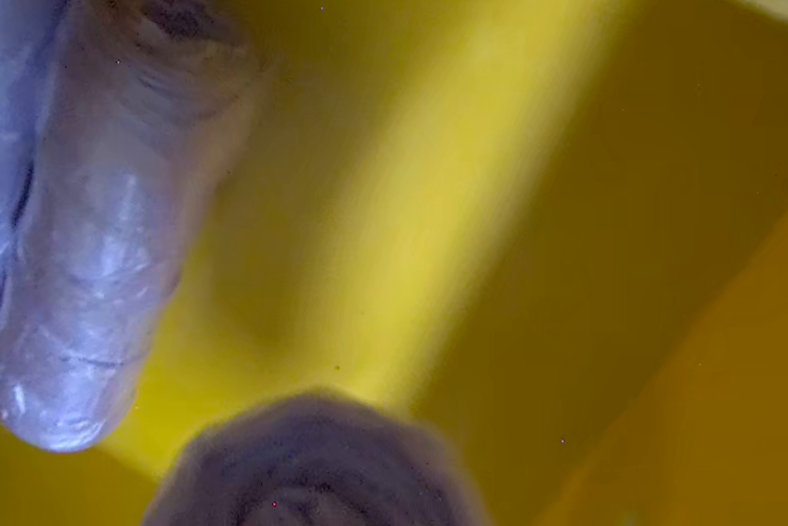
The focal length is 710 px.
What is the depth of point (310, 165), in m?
0.15
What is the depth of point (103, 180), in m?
0.12
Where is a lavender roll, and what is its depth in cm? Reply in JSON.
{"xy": [156, 80], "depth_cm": 11.4}
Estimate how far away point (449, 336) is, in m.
0.16
